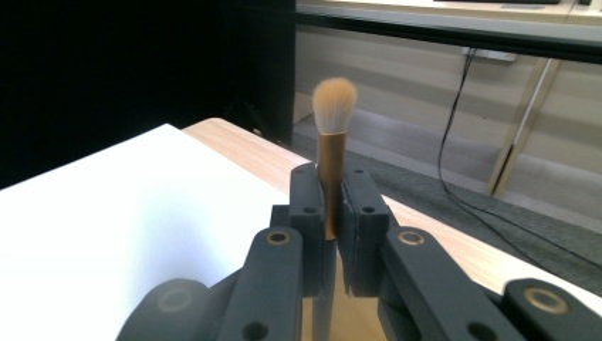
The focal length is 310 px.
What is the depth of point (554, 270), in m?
1.092
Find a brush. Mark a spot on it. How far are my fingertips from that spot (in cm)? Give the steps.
Where the fingertips would meet: at (324, 187), depth ≈ 11.2 cm
Brush: at (335, 94), depth ≈ 8.8 cm
Ahead = object depth − fingertip depth = 8.8 − 11.2 = -2.4 cm
Right of the fingertips ≈ 0.1 cm
Down from the fingertips ≈ -2.8 cm
Distance = √(ahead² + right² + down²) = √((-2.4)² + 0.1² + (-2.8)²) = 3.7 cm
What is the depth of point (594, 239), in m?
1.186
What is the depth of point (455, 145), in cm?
151.3
